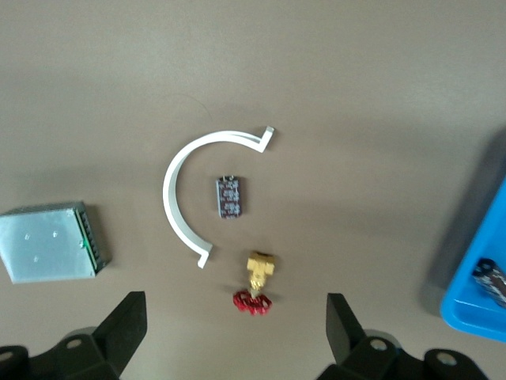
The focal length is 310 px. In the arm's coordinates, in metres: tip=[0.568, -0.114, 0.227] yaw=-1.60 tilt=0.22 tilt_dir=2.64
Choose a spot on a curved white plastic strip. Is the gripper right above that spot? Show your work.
Curved white plastic strip: at (202, 247)
Going straight down, the gripper lands at: (265, 191)
Error right in the picture ≈ -0.081 m
Error up in the picture ≈ -0.071 m
Picture right, in the arm's axes = (cos(yaw), sin(yaw)) = (cos(-1.60), sin(-1.60)) = (-0.029, -1.000)
Picture up, in the arm's axes = (-sin(yaw), cos(yaw)) = (1.000, -0.029)
Move = error right × picture right + error up × picture up = -0.081 × (-0.029, -1.000) + (-0.071) × (1.000, -0.029) = (-0.069, 0.083) m
Target = tip + move = (0.568, -0.114) + (-0.069, 0.083) = (0.499, -0.031) m
Distance to move = √((-0.069)² + 0.083²) = 0.108 m
Lined up (within 0.02 m)? 0.108 ≥ 0.02, so no
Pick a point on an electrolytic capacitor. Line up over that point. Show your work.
Electrolytic capacitor: at (487, 273)
Going straight down, the gripper lands at: (265, 191)
Error right in the picture ≈ 0.264 m
Error up in the picture ≈ -0.089 m
Picture right, in the arm's axes = (cos(yaw), sin(yaw)) = (cos(-1.60), sin(-1.60)) = (-0.029, -1.000)
Picture up, in the arm's axes = (-sin(yaw), cos(yaw)) = (1.000, -0.029)
Move = error right × picture right + error up × picture up = 0.264 × (-0.029, -1.000) + (-0.089) × (1.000, -0.029) = (-0.097, -0.261) m
Target = tip + move = (0.568, -0.114) + (-0.097, -0.261) = (0.471, -0.375) m
Distance to move = √((-0.097)² + (-0.261)²) = 0.278 m
Lined up to begin with (within 0.02 m)? 0.278 ≥ 0.02, so no
